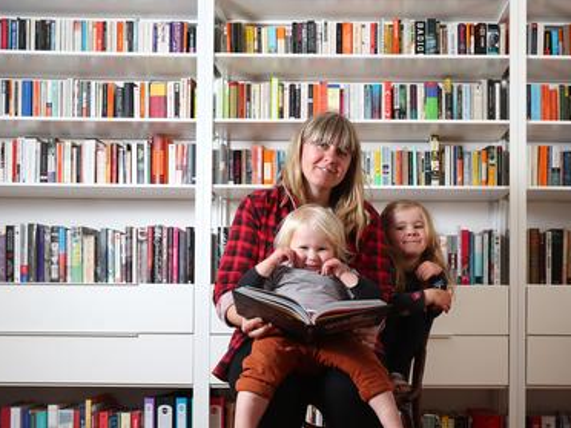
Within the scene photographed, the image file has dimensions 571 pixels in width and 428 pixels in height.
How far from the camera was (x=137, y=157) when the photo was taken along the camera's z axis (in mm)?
3202

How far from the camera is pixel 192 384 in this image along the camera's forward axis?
2.94 m

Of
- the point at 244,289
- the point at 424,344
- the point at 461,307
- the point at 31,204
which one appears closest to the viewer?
the point at 244,289

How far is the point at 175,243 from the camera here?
10.1 feet

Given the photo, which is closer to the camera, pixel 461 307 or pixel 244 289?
pixel 244 289

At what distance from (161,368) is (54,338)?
1.32ft

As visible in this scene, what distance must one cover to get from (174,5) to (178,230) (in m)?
0.90

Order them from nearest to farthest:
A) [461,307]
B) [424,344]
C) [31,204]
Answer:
[424,344] < [461,307] < [31,204]

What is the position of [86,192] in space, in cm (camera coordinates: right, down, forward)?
(-78, -8, 329)

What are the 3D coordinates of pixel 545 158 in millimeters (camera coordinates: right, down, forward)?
(1017, -217, 3089)

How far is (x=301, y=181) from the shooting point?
2173 millimetres

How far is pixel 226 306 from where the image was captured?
6.64 feet

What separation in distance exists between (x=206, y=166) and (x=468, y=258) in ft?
3.47

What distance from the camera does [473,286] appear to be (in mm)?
2912

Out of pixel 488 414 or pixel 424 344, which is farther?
pixel 488 414

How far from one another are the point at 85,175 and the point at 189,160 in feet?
1.34

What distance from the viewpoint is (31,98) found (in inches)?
130

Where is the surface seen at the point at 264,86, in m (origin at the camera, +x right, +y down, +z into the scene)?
(-0.08, -0.49, 3.17)

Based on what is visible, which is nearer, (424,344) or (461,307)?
(424,344)

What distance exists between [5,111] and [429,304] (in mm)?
2023

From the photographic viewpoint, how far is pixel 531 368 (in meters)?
2.87

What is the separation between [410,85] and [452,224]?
2.00ft

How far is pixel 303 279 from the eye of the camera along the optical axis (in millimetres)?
1878
